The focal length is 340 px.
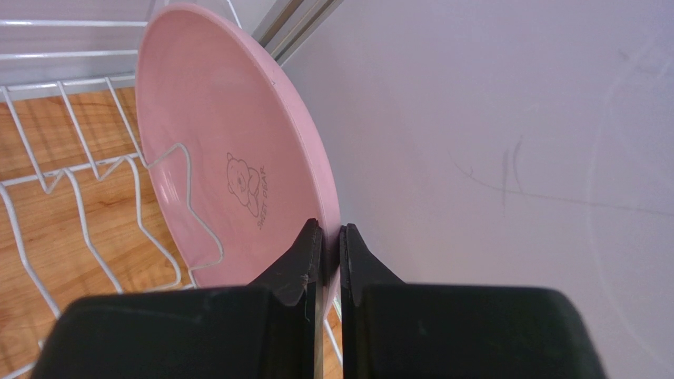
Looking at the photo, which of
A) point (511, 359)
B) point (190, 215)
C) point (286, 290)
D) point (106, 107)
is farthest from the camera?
point (106, 107)

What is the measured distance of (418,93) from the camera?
0.263m

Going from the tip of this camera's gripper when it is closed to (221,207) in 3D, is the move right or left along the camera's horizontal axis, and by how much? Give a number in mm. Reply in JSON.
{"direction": "left", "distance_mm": 58}

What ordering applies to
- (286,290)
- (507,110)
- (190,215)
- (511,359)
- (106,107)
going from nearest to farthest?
(511,359) → (286,290) → (190,215) → (507,110) → (106,107)

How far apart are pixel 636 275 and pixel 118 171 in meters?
0.367

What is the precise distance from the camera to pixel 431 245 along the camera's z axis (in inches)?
12.02

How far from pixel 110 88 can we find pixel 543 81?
31.2 cm

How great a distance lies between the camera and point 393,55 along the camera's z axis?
26.6cm

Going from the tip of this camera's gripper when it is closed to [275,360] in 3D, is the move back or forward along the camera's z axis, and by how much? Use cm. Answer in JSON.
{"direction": "back", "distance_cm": 10.7}

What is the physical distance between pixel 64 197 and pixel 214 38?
0.629 feet

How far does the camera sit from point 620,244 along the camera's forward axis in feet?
0.680

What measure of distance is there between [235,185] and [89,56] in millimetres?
164

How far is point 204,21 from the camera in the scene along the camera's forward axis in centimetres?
13.4

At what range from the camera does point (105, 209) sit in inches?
10.03

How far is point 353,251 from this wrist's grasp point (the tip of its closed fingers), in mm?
47

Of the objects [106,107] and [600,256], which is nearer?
[600,256]

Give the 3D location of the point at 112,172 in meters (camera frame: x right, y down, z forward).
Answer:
(-0.171, -0.012, 0.263)

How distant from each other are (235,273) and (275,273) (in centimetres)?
11.0

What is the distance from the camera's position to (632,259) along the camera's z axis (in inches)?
8.09

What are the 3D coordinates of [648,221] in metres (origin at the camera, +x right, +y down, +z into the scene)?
(0.182, 0.019, 0.193)

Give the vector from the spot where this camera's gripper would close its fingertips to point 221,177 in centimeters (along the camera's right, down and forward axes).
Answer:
(-5.5, -2.3, 2.1)

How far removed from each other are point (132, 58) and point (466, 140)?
10.04 inches

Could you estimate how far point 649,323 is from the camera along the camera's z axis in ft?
0.695

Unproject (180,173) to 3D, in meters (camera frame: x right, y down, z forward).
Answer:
(-0.087, -0.009, 0.193)

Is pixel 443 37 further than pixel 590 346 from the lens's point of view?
Yes

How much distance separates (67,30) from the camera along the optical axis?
20.2 cm

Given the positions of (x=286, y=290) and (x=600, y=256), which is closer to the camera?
(x=286, y=290)
